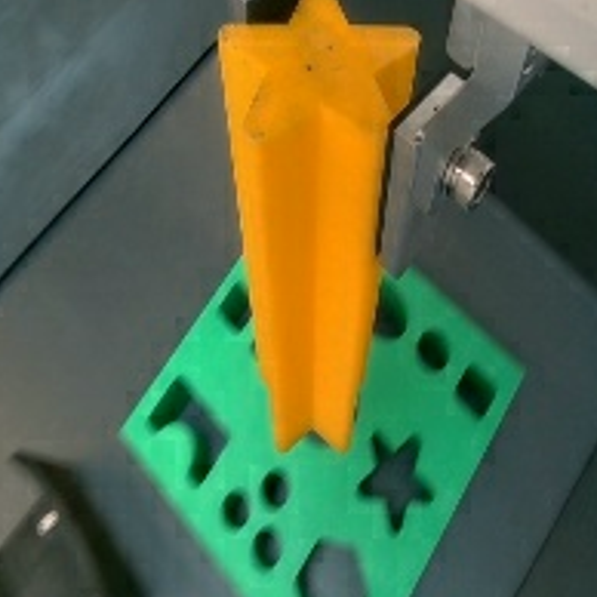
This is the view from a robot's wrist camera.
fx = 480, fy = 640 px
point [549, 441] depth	16 in
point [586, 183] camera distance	15 in
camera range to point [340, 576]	15 in
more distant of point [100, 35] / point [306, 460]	point [100, 35]
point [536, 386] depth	16 in
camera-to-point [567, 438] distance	16 in
